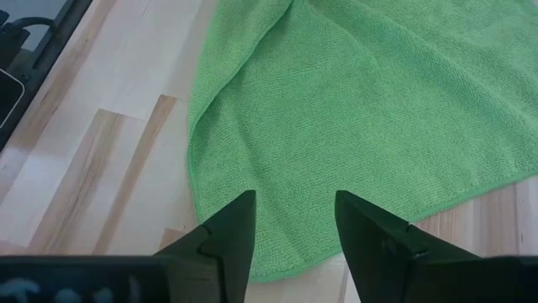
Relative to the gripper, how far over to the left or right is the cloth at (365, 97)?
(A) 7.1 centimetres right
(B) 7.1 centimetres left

A

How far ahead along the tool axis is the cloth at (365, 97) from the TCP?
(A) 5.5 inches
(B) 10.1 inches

A

